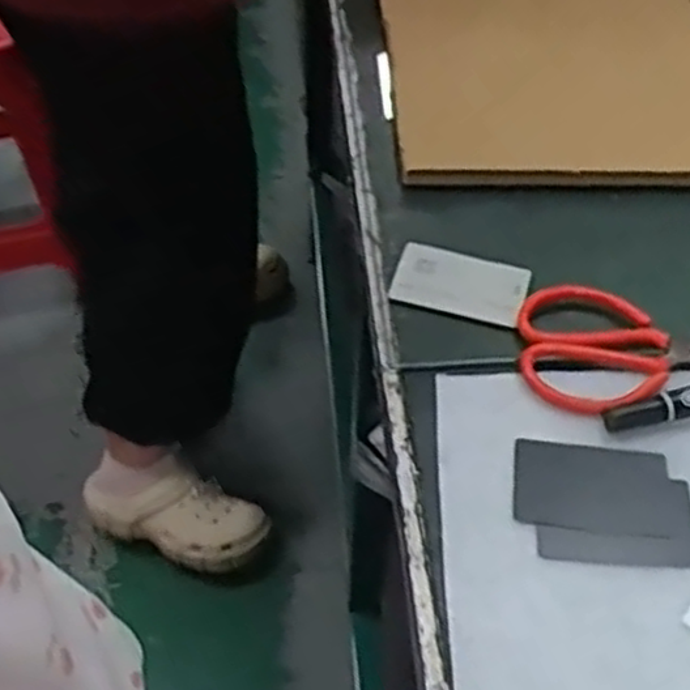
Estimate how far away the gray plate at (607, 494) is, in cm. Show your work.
Edges: (514, 486), (679, 504)
Physical size ≈ 9.1 cm
Apparent size = √((679 - 514)² + (504 - 486)²) = 166 px
Focal length ≈ 920 px
Depth = focal length · physical size / apparent size = 920 · 9.1 / 166 = 50.4 cm
